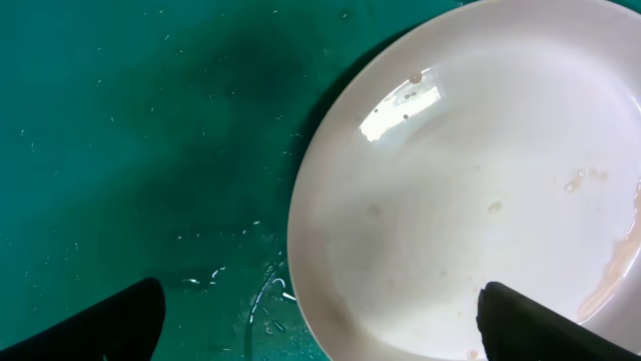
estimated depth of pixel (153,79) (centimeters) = 13.4
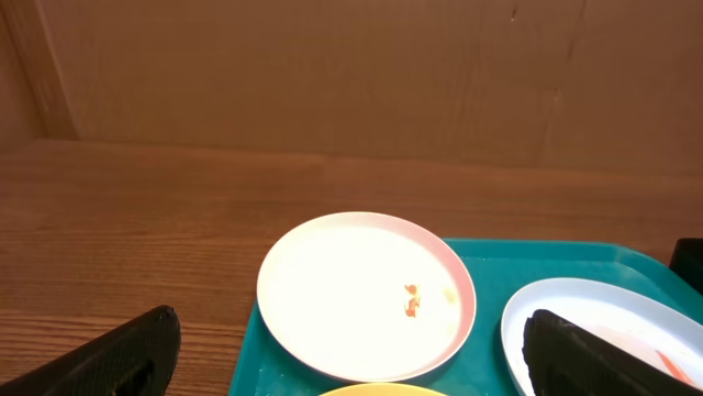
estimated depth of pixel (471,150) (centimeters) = 61.6
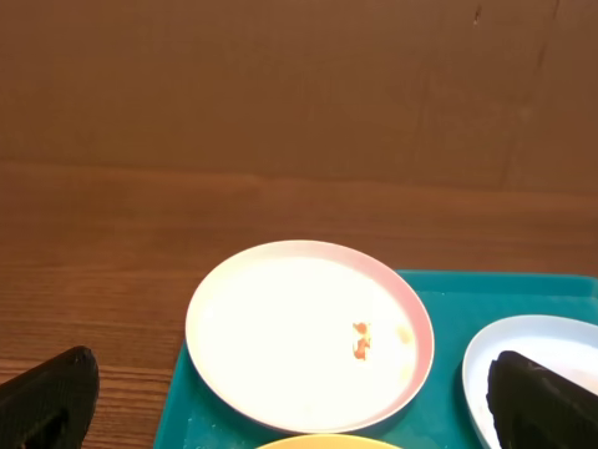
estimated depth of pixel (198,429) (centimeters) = 25.6
